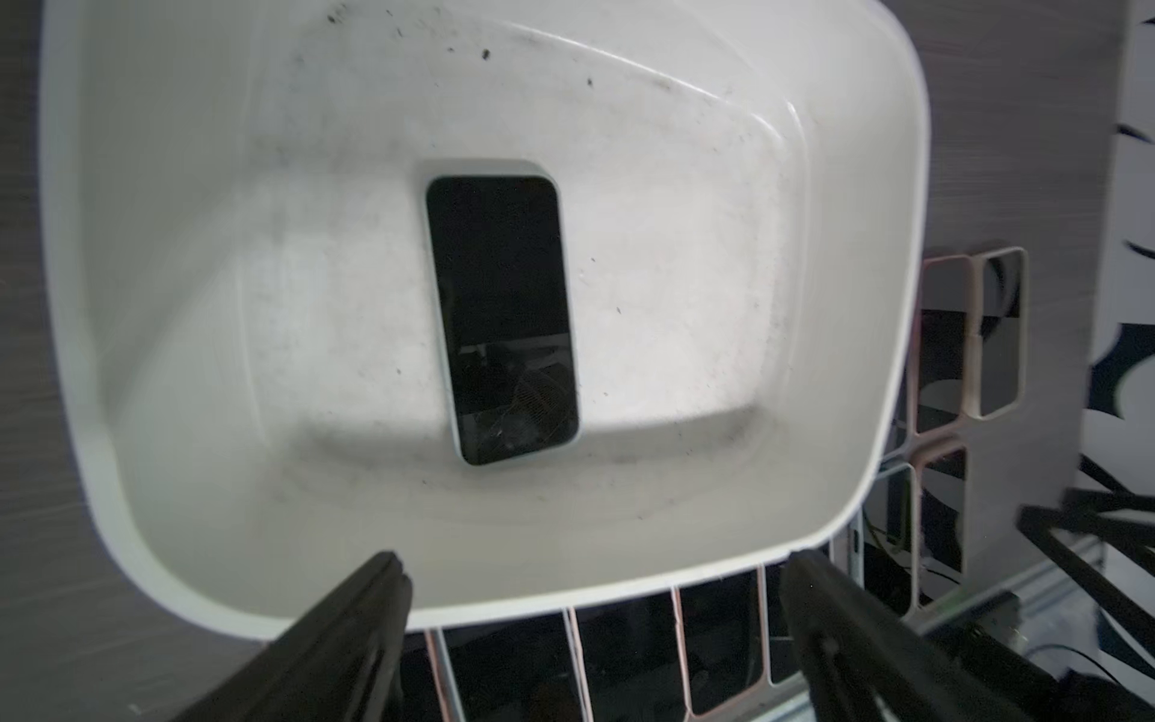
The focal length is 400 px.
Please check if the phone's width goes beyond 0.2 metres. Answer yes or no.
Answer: no
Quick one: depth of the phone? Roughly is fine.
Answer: 0.21 metres
